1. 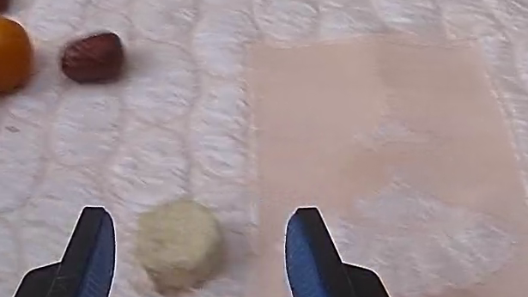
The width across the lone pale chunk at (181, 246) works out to 2.8 centimeters.
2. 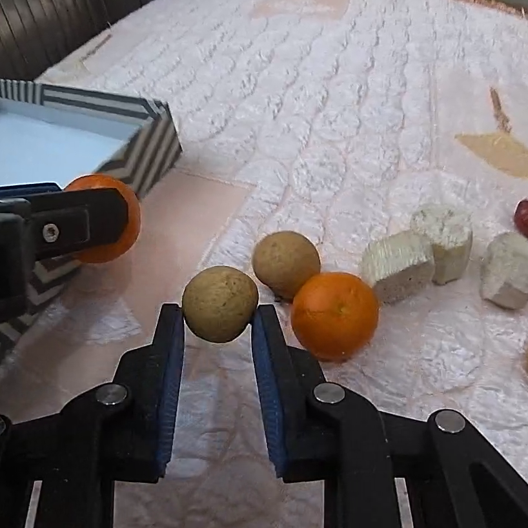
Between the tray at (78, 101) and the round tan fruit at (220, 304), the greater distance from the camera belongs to the tray.
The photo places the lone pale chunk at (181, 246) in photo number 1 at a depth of 15.4 centimeters.
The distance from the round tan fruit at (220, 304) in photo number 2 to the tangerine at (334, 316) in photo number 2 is 4.1 centimeters.
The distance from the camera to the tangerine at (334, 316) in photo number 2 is 12.6 centimeters.
